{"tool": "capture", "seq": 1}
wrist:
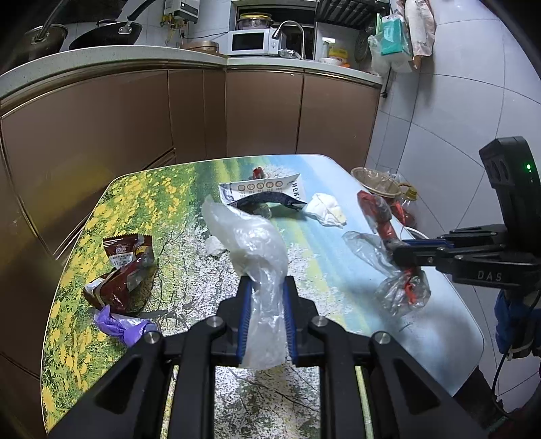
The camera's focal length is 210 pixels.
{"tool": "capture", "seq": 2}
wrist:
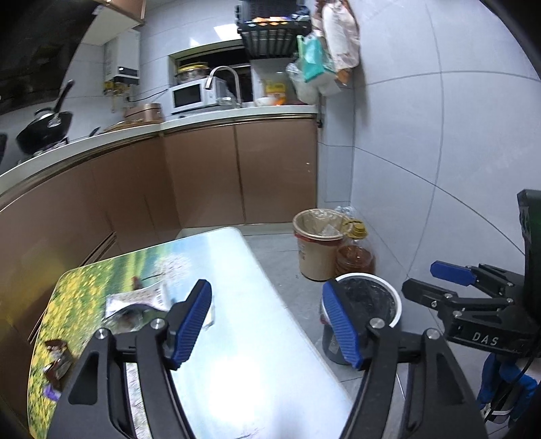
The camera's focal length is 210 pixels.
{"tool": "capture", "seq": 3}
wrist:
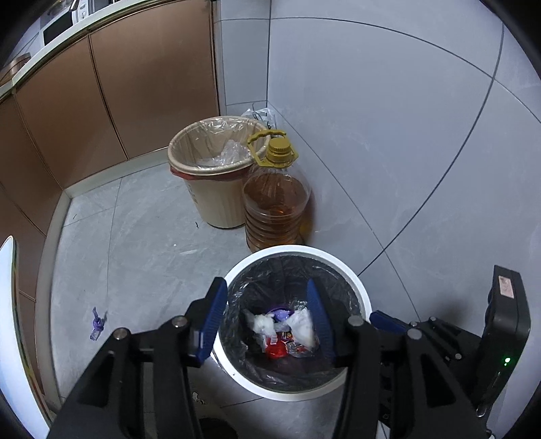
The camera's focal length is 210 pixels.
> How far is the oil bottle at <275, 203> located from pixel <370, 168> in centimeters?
22.0 cm
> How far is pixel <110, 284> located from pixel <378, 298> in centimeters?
76.2 cm
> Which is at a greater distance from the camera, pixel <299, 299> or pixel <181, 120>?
Pixel <181, 120>
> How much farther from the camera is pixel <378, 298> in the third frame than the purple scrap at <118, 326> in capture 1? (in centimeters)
19.5 cm
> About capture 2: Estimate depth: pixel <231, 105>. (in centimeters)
136.2 cm
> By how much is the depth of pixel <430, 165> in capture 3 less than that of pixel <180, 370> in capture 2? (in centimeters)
4.3 cm
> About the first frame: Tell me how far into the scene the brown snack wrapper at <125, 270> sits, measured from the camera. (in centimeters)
17.6 cm
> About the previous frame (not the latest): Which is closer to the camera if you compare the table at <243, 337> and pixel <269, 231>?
The table at <243, 337>
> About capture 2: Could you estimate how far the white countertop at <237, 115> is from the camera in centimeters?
98.5 cm
